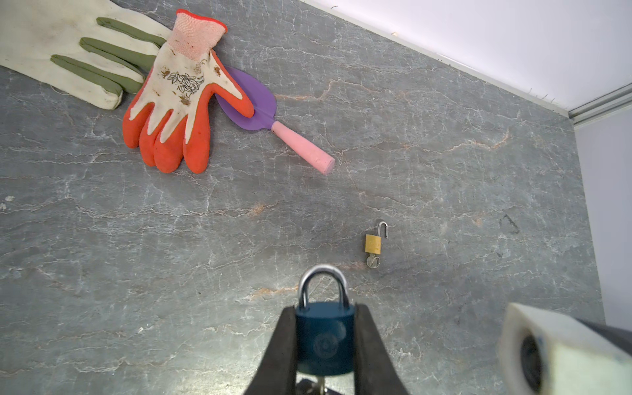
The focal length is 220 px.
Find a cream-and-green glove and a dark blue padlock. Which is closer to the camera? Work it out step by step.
Cream-and-green glove: at (84, 45), depth ≈ 27.9 cm
Dark blue padlock: at (323, 318), depth ≈ 8.2 cm
Depths: 8.2 < 27.9
Closer: dark blue padlock
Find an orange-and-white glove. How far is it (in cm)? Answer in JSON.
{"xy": [165, 121], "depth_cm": 27.5}
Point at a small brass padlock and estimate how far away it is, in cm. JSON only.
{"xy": [374, 240], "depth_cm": 32.6}
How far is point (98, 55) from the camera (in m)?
0.282
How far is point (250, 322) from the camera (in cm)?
27.1
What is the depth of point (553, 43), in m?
0.437
